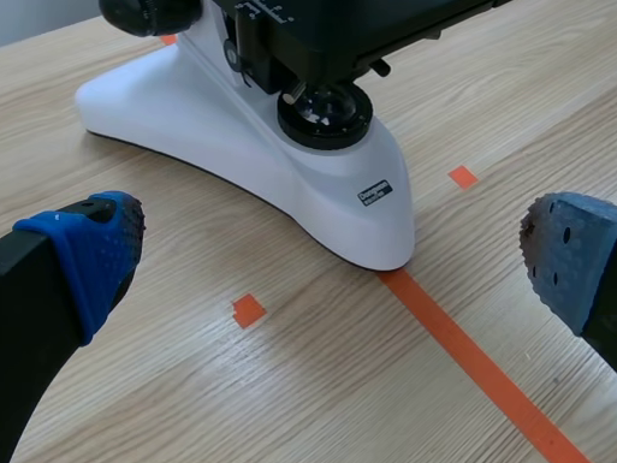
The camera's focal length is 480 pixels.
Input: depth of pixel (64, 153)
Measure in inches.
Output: 15 inches
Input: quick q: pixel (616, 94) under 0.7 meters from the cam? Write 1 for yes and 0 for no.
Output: 1
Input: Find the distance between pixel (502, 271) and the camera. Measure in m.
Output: 0.35 meters
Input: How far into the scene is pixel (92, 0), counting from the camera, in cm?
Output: 130 centimeters
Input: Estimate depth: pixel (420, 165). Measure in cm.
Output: 40 centimeters
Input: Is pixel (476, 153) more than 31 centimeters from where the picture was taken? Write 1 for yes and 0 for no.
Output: 1
